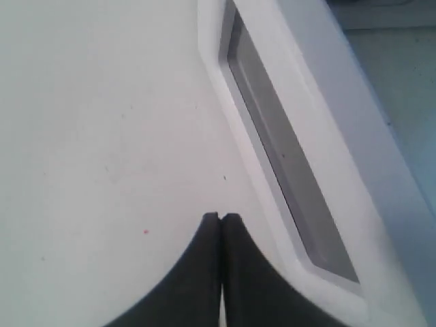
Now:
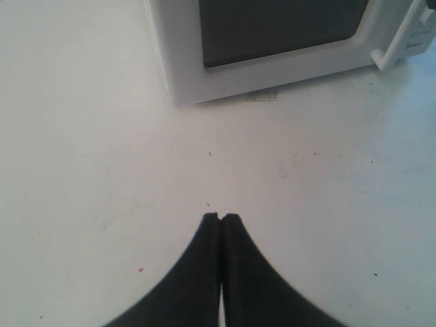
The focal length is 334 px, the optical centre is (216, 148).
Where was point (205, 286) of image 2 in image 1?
on the gripper
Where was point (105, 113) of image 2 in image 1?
[126, 41]
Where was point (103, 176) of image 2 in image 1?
[118, 121]
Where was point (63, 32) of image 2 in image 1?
out of view
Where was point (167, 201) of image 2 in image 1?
[183, 165]
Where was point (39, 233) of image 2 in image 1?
[47, 173]
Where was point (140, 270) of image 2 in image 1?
[147, 232]
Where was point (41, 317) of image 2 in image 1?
[47, 259]
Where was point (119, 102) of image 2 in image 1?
[143, 29]
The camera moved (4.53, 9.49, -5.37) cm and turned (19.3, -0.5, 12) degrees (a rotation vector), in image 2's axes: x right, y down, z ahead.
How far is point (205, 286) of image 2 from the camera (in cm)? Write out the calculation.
Match in image 1: it moves with the camera, so can't triangulate
Depth by eye ≈ 7.5 cm
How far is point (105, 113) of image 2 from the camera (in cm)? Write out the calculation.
Match in image 1: (126, 41)
Lens distortion: small
Corrected for the turn = (126, 41) rotated by (-19.3, 0.5, -12) degrees = (125, 176)
Shift in y = 176 − 113 = 63 px
Pixels from centre = 176 − 148 = 28 px
Depth = (focal length × move down − pixels from centre × move ahead) ÷ shift = (334 × 9.49 − 28 × (-5.37)) ÷ 63 = (3169.66 − (-150.36)) ÷ 63 = 3320.02 ÷ 63 = 52.7 cm
